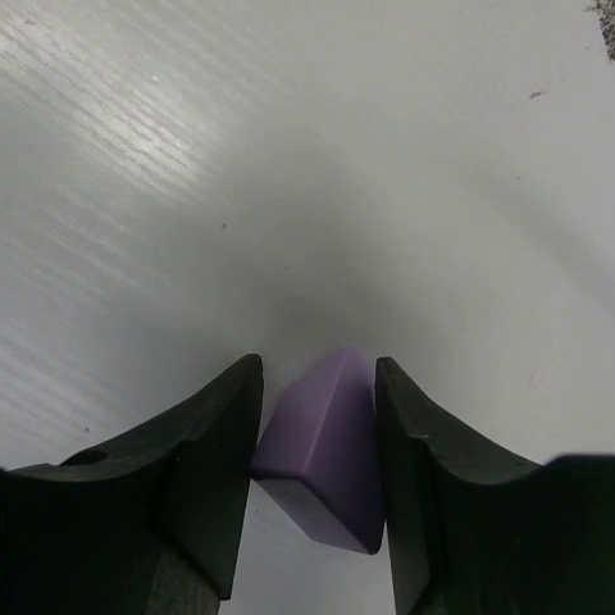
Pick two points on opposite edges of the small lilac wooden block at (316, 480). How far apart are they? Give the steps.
Physical size: about 4.7 cm
Opposite edges: (308, 372), (321, 542)
Size in the image = sqrt((321 - 308)^2 + (542 - 372)^2) = 170 px
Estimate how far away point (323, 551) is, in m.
0.168
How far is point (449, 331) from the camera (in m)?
0.164
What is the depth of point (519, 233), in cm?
16.3
